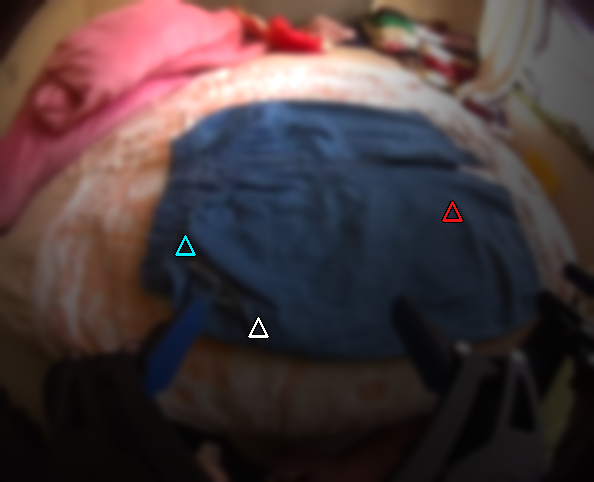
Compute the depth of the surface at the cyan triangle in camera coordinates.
15.3 cm
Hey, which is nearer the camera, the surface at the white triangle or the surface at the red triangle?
The surface at the white triangle
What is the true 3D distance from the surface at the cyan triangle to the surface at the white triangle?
7.9 cm
